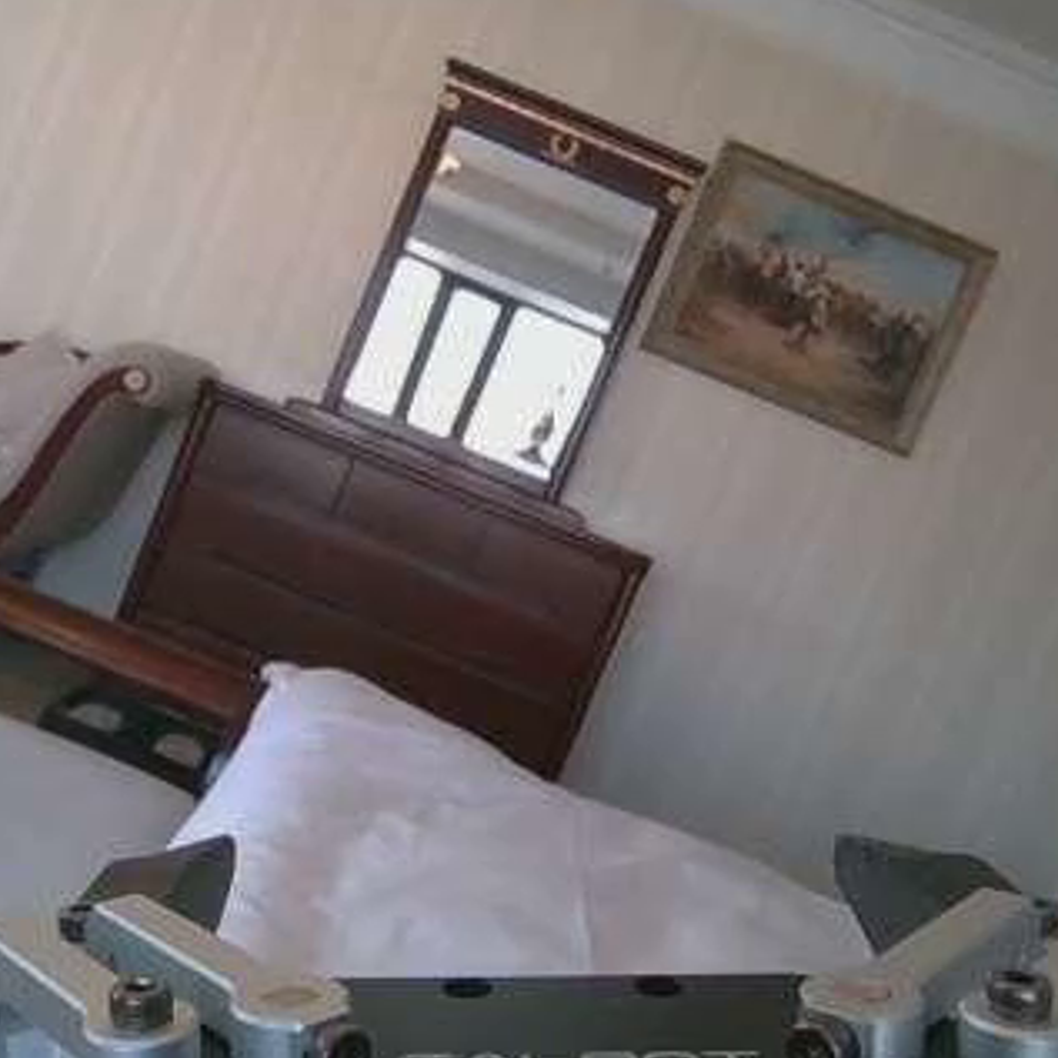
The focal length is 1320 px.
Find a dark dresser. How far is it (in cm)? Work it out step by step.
Position in the image: (315, 542)
Edge pixels: (167, 493), (606, 663)
Size in pixels = √((606 - 167)² + (663 - 493)²) = 471 px
True size ≈ 113.1 cm
Distance = focal length × true size / size in pixels = 1320 × 113.1 / 471 = 317.0 cm
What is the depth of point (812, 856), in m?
3.696
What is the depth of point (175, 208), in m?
3.559
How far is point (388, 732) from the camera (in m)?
1.541
